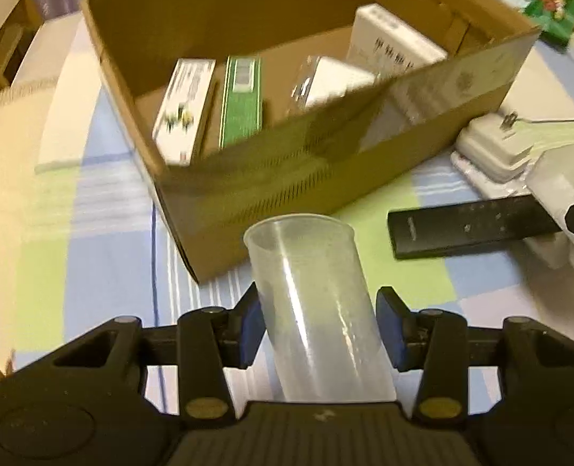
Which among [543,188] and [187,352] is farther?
[543,188]

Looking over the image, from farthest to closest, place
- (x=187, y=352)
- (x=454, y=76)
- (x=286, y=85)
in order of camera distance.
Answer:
(x=286, y=85) > (x=454, y=76) > (x=187, y=352)

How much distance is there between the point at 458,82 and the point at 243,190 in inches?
6.65

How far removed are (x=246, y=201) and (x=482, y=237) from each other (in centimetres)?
17.8

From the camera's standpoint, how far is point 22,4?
885 mm

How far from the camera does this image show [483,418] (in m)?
0.055

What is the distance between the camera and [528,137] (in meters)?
0.314

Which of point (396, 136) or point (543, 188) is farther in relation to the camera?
point (396, 136)

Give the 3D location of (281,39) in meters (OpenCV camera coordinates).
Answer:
(-0.009, -0.210, 0.401)

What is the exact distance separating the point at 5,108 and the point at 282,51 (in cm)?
70.2

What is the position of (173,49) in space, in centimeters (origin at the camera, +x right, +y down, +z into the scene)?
(-11.0, -16.9, 33.6)

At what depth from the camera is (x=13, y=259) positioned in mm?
546

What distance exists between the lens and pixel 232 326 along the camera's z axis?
10.6 centimetres

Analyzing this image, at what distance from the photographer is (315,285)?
135 mm

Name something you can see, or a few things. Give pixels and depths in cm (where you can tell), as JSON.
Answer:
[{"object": "black remote", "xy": [472, 224], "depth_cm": 28.0}, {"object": "green carton", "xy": [242, 99], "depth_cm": 28.9}, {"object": "white box", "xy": [390, 37], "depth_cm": 32.3}, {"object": "big cardboard box", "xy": [333, 154], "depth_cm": 23.4}, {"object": "clear plastic cup", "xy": [317, 299]}]

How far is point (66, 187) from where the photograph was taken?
30.9cm

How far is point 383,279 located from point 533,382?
0.730 ft

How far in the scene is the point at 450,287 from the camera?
0.279 meters
